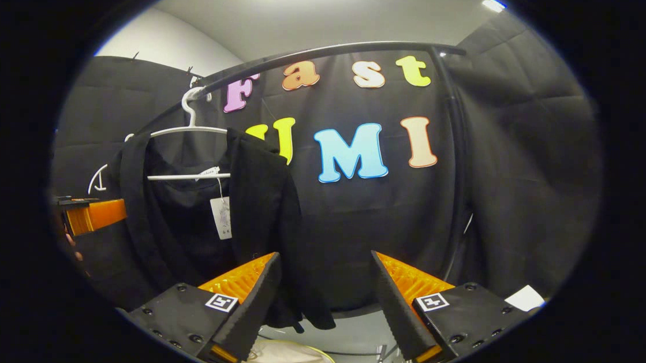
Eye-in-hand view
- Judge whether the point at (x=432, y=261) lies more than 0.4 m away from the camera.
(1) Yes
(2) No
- 1
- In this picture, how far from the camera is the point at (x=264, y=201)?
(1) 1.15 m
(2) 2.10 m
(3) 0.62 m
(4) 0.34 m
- 4
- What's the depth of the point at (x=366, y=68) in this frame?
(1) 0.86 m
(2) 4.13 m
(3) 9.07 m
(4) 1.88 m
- 1
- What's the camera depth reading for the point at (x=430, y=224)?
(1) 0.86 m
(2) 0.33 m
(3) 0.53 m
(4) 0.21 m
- 1
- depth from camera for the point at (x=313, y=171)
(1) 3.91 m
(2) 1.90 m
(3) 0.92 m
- 3
